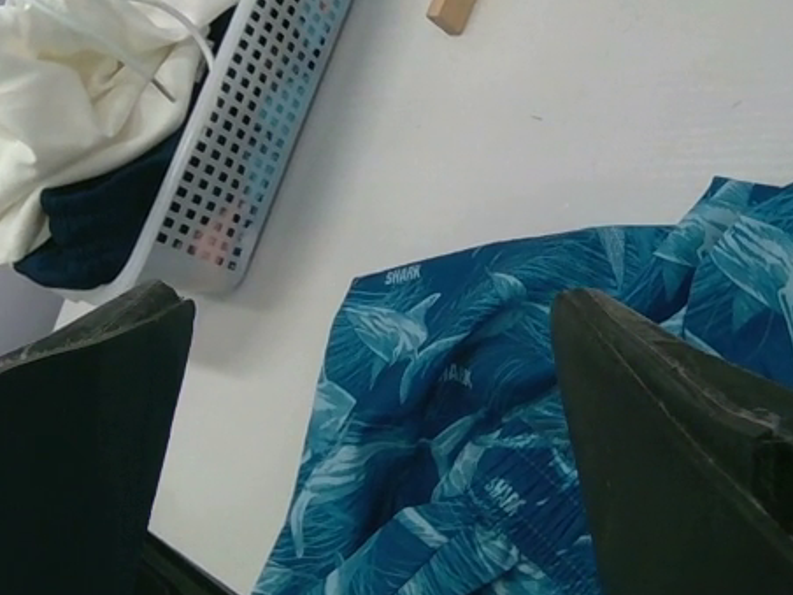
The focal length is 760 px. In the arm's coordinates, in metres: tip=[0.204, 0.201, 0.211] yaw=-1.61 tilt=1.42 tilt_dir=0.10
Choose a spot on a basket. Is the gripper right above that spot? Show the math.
Basket: pixel (202, 229)
Spot straight below the gripper: (744, 450)
Gap right in the image: about -0.291 m
Gap up in the image: about 0.166 m
Image right, in the arm's axes = (cos(yaw), sin(yaw)) = (cos(-1.61), sin(-1.61)) = (-0.039, -0.999)
Image up, in the arm's axes = (-sin(yaw), cos(yaw)) = (0.999, -0.039)
Move = gap right * image right + gap up * image up = -0.291 * (-0.039, -0.999) + 0.166 * (0.999, -0.039) = (0.177, 0.284) m
Goal = tip + move = (0.204, 0.201) + (0.177, 0.284) = (0.381, 0.485) m
Distance to move = sqrt(0.177^2 + 0.284^2) = 0.335 m
Lined up (within 0.02 m)? 0.335 >= 0.02, so no
